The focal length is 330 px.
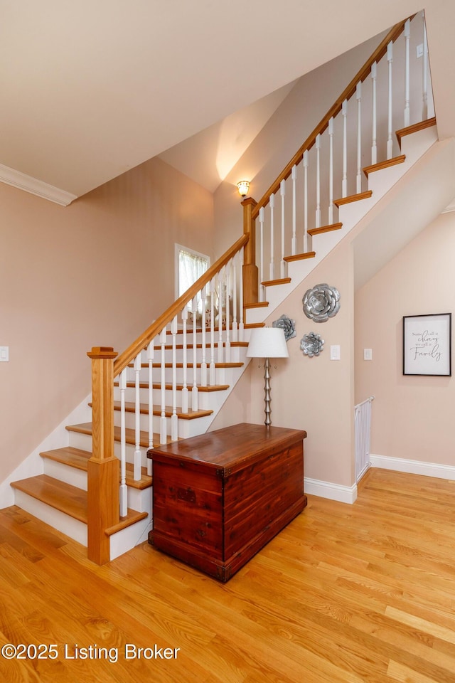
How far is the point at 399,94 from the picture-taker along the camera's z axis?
335cm

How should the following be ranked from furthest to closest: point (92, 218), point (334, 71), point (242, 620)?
point (334, 71) > point (92, 218) > point (242, 620)

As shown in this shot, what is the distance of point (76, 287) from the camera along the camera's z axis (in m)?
3.06

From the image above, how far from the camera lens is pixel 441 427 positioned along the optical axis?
10.2ft

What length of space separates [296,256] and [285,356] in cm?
86

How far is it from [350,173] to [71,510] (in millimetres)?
3957

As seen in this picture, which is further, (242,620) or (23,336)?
(23,336)

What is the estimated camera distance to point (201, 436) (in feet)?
7.61

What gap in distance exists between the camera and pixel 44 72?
65.6 inches

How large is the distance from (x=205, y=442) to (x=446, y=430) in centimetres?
235

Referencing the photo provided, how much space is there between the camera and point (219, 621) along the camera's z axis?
1.41 metres

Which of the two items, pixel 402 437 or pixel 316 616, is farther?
pixel 402 437

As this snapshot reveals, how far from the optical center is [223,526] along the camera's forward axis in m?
1.68

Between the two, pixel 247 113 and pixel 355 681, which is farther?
pixel 247 113

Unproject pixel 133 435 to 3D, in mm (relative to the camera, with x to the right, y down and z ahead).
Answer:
(-711, 706, 2529)

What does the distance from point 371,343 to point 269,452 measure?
203 cm

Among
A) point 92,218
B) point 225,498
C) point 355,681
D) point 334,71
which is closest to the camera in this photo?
point 355,681

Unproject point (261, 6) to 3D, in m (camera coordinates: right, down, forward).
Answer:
(0.14, -1.37, 1.38)

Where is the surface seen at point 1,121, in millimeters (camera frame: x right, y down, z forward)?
(-1334, -1300, 1979)

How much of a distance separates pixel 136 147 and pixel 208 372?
173 cm

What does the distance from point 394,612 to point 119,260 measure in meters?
3.41

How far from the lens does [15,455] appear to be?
2.60 metres

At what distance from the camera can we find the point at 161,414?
2211 mm
